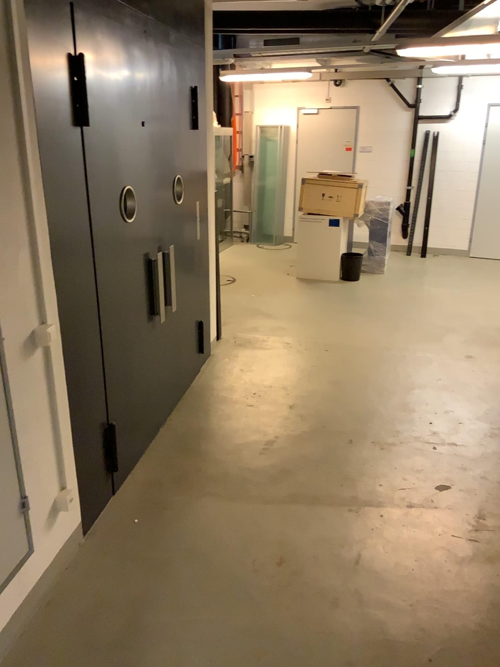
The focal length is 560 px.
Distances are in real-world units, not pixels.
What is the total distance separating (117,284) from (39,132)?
0.99 meters

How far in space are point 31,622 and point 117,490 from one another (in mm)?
916

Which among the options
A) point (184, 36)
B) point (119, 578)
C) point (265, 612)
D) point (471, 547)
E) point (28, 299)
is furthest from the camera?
point (184, 36)

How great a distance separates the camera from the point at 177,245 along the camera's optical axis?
4.01m

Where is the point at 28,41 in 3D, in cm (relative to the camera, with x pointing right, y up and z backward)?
(-81, 104, -203)

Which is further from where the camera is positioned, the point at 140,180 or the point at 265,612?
the point at 140,180

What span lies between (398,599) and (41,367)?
1.80m

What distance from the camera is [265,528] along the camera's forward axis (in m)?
2.82

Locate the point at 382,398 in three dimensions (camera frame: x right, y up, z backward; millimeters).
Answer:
(1024, -554, -4250)

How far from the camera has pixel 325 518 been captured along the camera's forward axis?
2900 mm

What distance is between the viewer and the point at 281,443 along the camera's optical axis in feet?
11.9

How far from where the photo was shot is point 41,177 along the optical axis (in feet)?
7.12

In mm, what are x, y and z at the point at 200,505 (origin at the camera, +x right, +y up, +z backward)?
(-261, -967, -2998)

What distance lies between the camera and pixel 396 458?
3445 millimetres

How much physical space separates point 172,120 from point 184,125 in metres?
0.22

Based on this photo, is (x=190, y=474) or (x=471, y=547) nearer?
(x=471, y=547)

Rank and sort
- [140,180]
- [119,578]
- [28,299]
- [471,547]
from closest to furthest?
[28,299] < [119,578] < [471,547] < [140,180]

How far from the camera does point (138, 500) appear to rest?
303cm

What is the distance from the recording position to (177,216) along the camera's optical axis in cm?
394

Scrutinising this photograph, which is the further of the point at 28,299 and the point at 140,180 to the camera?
the point at 140,180

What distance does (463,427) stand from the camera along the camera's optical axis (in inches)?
150

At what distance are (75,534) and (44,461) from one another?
54 cm

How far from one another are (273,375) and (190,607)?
8.01ft
